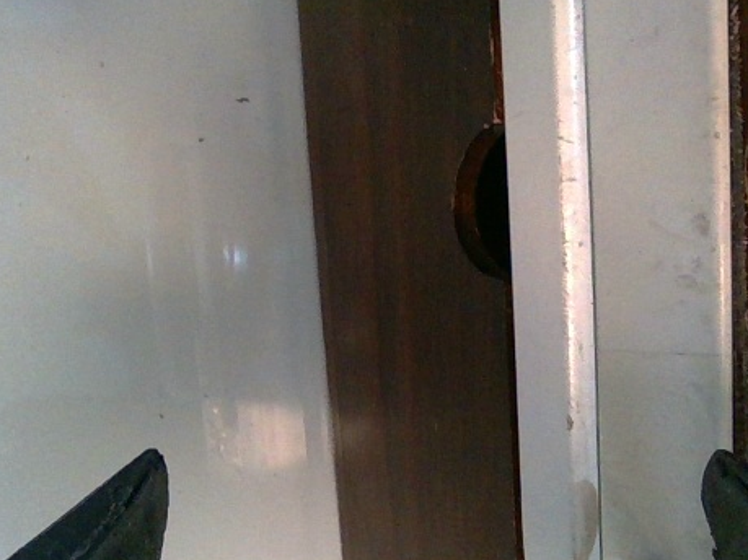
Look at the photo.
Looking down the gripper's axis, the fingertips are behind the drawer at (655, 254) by 33 mm.
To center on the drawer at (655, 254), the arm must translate right.
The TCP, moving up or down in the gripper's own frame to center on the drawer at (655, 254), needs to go 22 mm up.
